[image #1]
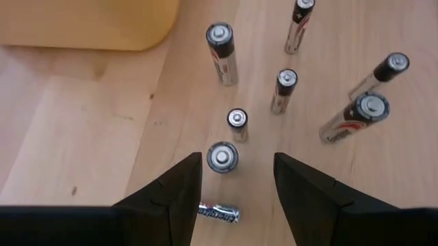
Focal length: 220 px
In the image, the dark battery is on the right.
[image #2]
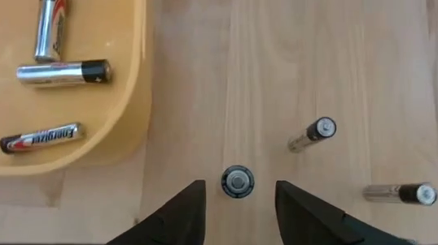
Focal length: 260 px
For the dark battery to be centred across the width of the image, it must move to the right.
